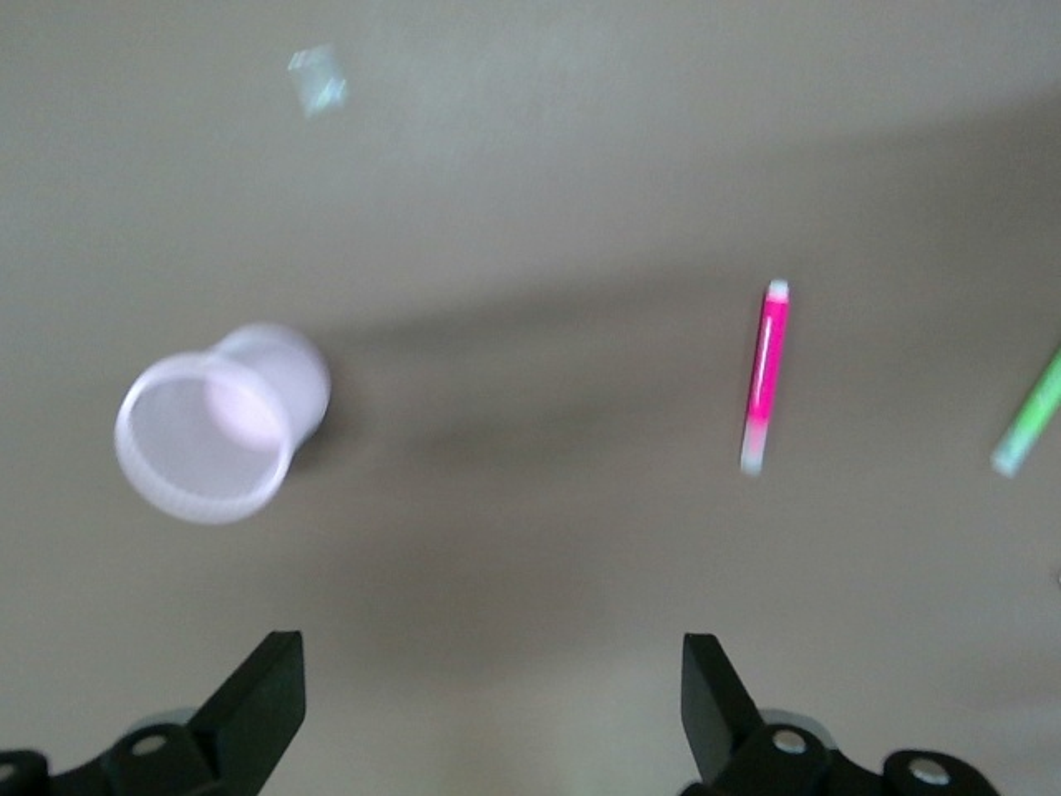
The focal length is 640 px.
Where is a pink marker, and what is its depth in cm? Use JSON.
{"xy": [775, 305], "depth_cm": 42.9}
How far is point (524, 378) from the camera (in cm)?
44.2
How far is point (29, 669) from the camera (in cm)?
49.6
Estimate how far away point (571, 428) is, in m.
0.457
